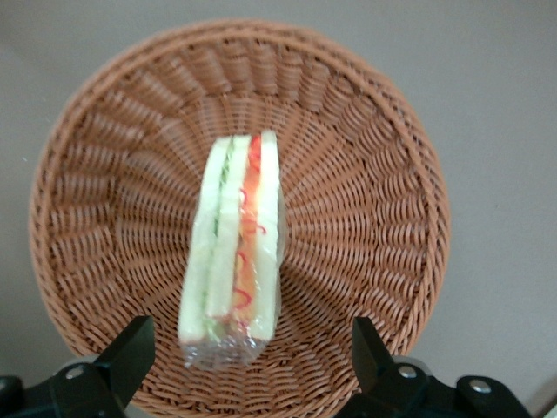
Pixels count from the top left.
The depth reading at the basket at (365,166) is twenty-seven centimetres.
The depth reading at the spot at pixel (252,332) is seventeen centimetres.
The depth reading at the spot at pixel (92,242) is twenty-seven centimetres.
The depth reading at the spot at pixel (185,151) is twenty-seven centimetres.
